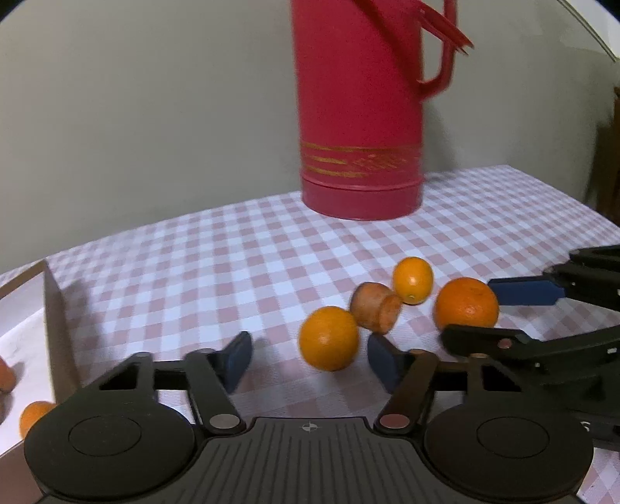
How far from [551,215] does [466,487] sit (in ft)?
1.42

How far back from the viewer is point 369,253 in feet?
0.83

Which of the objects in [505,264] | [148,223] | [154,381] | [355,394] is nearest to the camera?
[154,381]

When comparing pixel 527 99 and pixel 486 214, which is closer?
pixel 486 214

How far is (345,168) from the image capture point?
281 mm

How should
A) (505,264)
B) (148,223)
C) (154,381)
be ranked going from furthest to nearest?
(148,223)
(505,264)
(154,381)

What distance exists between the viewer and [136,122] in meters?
0.30

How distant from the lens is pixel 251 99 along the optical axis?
331 millimetres

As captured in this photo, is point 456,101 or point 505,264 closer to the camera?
point 505,264

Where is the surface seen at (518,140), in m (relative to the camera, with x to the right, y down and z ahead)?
(0.473, -0.286, 0.483)

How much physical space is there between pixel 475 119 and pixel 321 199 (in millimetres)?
383

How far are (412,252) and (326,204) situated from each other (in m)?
0.11

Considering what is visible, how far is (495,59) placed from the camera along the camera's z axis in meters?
0.37

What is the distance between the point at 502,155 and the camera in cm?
49.1

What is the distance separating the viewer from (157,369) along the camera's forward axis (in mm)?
83

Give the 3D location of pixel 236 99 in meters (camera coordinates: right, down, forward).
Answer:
(-0.096, -0.220, 0.325)

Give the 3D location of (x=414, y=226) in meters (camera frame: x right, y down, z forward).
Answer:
(0.110, -0.043, 0.289)

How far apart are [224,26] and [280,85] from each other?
0.12m

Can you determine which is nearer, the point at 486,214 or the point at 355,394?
the point at 355,394

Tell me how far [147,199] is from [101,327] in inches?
9.05

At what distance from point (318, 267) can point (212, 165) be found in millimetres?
234

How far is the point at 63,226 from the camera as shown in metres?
0.33

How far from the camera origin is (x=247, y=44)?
286 mm
